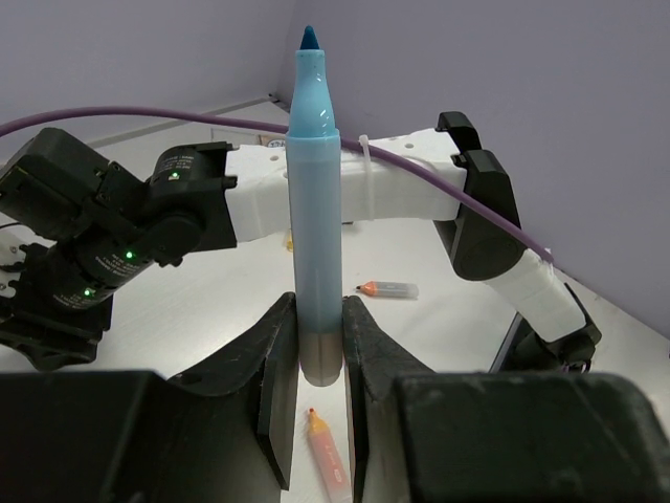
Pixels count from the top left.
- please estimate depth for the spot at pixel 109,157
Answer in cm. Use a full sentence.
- The distance between the lens and the spot at pixel 109,157 is 64.7 centimeters.
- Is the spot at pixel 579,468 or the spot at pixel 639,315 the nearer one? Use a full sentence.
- In the comparison between the spot at pixel 579,468 and the spot at pixel 639,315, the closer to the camera is the spot at pixel 579,468.
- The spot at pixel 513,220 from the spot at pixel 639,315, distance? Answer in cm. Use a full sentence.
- The straight-line distance between the spot at pixel 513,220 and the spot at pixel 639,315 is 62.8 centimeters.
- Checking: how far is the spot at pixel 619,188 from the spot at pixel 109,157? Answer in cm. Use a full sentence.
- A straight line from the spot at pixel 619,188 to the spot at pixel 109,157 would be 84.4 centimeters long.
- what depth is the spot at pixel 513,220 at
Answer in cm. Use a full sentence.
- The spot at pixel 513,220 has a depth from the camera of 32.4 centimeters.
